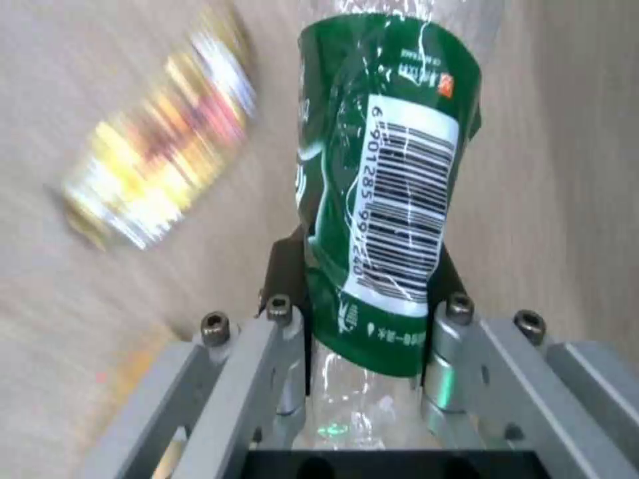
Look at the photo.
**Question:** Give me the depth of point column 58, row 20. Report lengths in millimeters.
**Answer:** about 314 millimeters

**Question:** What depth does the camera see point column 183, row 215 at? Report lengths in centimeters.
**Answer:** about 27.6 centimeters

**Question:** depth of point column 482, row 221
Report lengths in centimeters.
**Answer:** about 24.5 centimeters

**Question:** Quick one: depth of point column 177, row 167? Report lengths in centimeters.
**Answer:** about 27.4 centimeters

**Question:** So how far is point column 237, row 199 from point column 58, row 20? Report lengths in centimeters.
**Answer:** about 23.5 centimeters

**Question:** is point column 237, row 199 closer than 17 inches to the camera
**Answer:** yes

